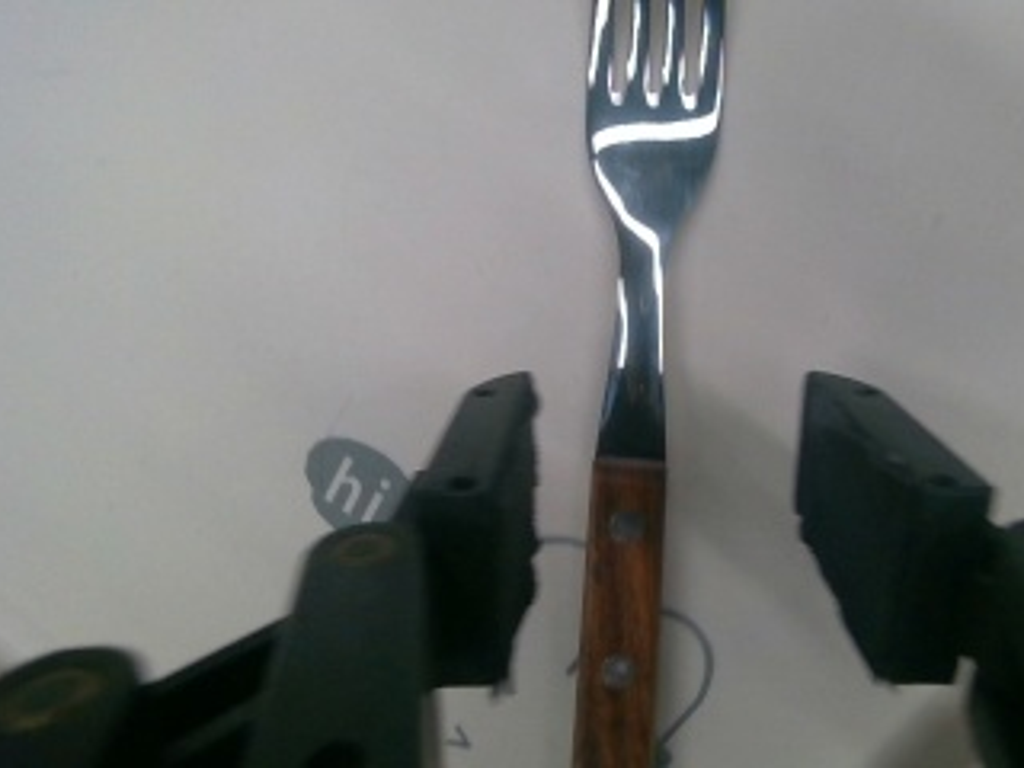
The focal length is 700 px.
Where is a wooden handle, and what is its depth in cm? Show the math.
Pixel: (625, 548)
Endpoints: (583, 612), (657, 615)
Apparent span = √((657 − 583)² + (615 − 612)²) = 74 px
True span ≈ 1.1 cm
Depth = focal length × true span ÷ apparent span = 700 × 1.1 ÷ 74 = 10.4 cm
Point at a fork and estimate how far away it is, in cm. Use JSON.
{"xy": [651, 113], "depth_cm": 12.7}
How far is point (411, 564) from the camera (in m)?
0.066
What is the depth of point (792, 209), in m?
0.126
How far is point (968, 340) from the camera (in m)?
0.125
